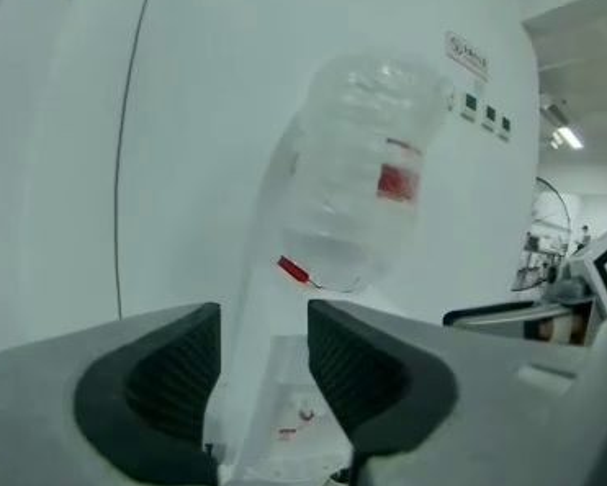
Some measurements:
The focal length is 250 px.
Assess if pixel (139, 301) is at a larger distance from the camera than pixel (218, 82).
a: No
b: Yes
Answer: b
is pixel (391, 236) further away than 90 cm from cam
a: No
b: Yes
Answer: a
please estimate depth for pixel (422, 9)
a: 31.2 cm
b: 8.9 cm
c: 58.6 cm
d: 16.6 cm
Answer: c
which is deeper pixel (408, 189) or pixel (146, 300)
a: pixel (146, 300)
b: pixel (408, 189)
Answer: a
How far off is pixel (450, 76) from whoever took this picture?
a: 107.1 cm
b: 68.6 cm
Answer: b
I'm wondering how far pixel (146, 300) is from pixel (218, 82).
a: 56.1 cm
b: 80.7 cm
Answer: a
